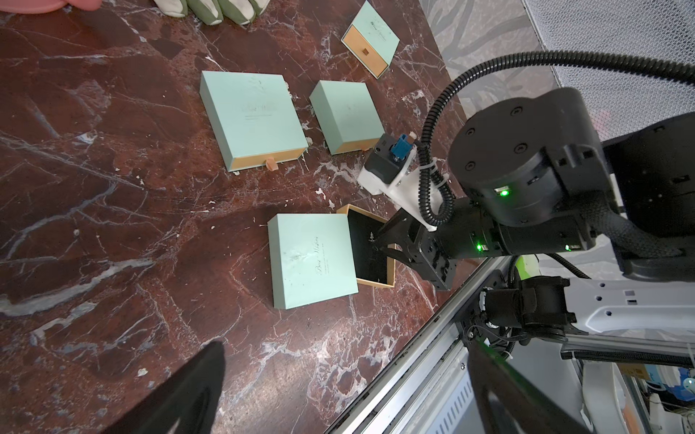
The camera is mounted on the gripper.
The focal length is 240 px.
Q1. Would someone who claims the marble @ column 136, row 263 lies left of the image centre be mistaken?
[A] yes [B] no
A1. B

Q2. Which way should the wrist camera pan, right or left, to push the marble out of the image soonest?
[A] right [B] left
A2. A

